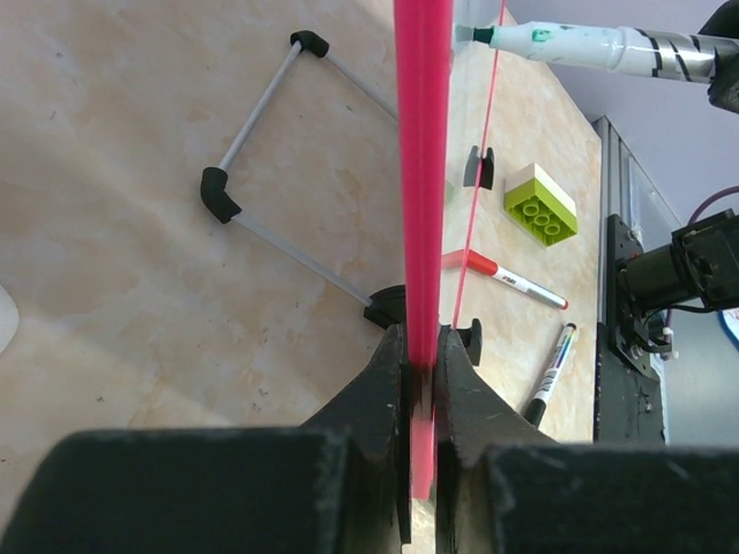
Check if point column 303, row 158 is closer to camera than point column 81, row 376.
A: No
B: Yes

A

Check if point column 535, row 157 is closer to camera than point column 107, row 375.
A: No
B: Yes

A

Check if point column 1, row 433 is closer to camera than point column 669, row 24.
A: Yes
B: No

A

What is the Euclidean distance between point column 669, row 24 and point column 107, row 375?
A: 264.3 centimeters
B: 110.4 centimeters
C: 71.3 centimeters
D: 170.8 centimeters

C

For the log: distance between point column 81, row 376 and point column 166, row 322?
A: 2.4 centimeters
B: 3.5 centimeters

B

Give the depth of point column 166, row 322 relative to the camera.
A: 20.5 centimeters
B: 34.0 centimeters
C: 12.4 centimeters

A

